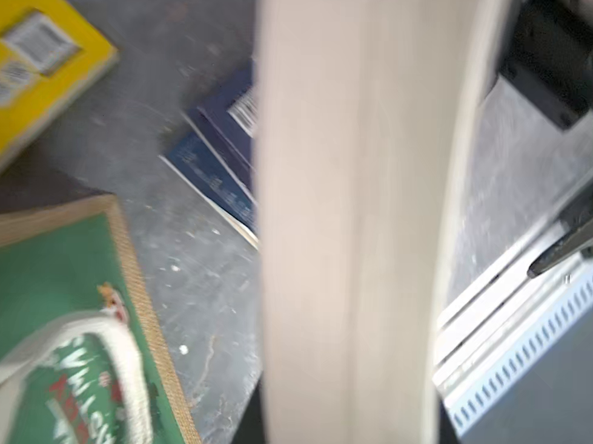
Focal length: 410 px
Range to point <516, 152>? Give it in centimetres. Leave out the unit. 44.0
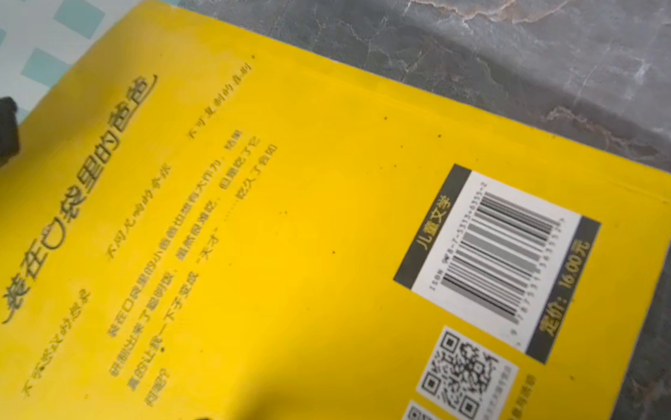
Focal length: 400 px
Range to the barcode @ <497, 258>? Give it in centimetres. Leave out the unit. 9.1
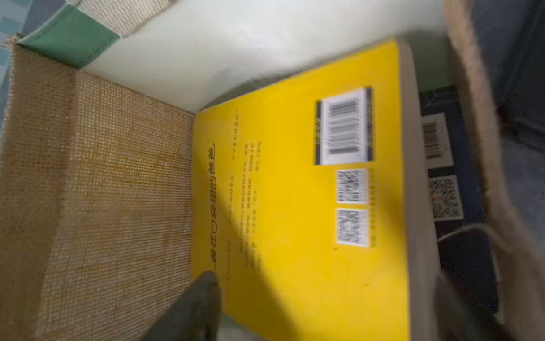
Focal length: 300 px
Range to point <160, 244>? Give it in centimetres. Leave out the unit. 25.3
